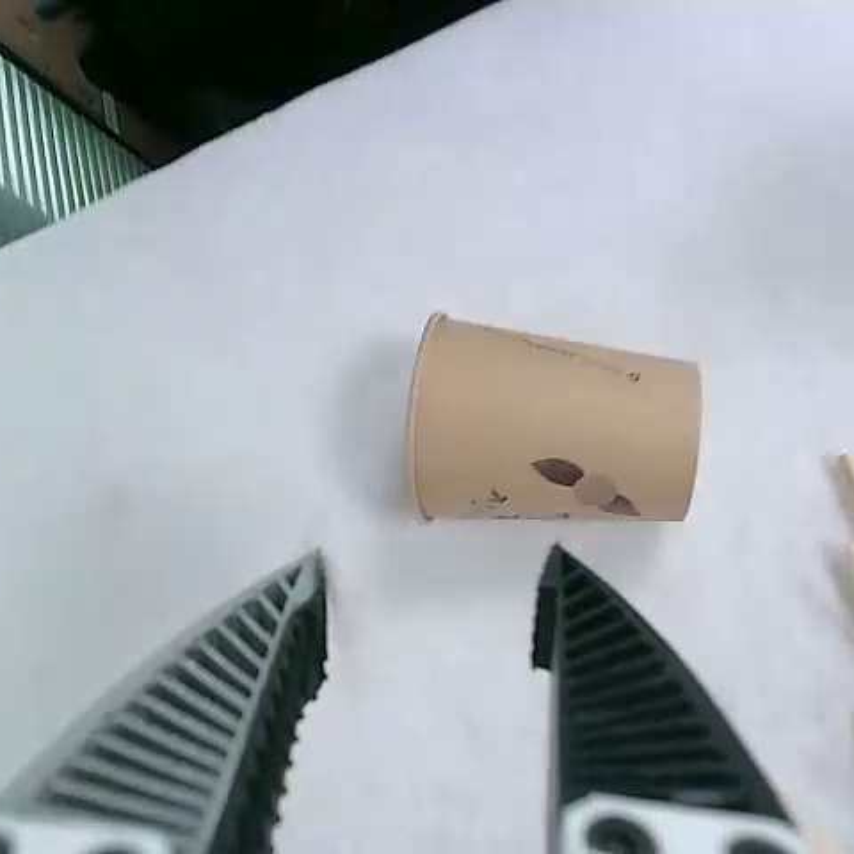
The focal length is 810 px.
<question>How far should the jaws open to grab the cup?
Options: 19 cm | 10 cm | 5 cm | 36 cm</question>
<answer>5 cm</answer>
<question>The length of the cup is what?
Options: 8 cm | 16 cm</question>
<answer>8 cm</answer>
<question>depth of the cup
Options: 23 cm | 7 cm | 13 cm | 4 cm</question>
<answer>23 cm</answer>
